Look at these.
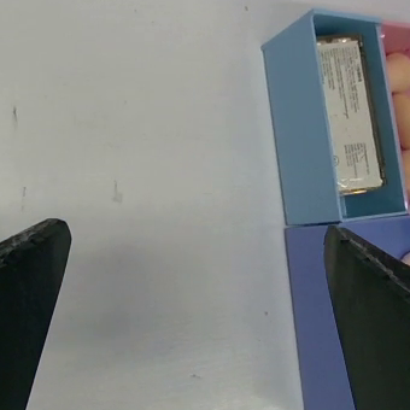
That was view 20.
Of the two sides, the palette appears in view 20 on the right.
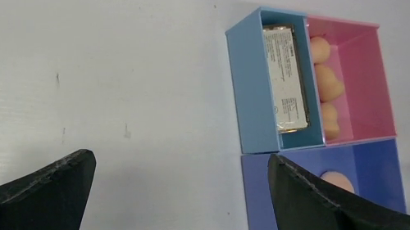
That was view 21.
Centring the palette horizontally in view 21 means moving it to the left.
